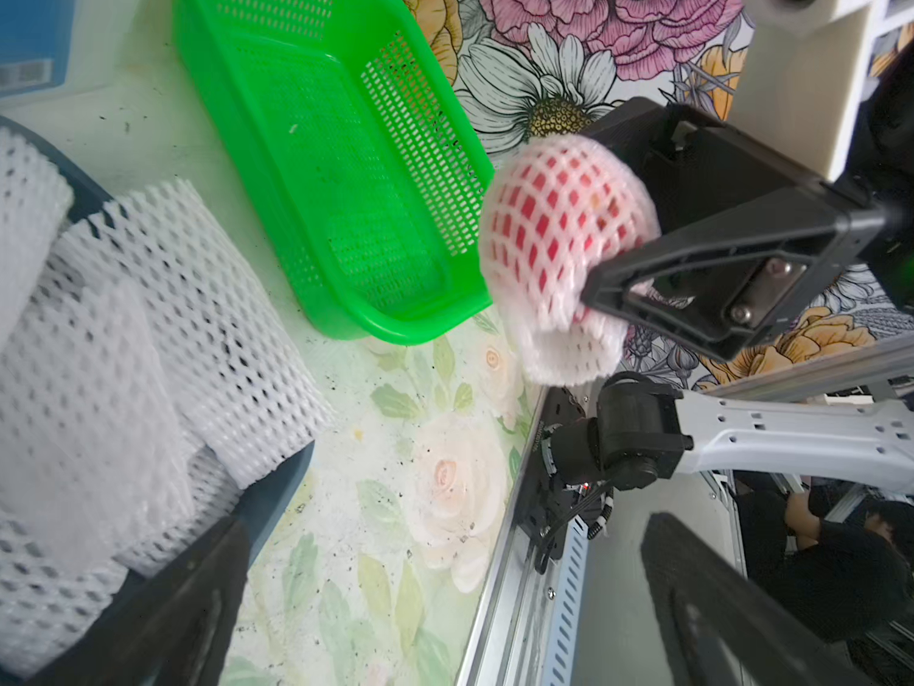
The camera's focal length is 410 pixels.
Robot, is the netted apple at (566, 234) under 20 centimeters from your finger tips? True or false?

true

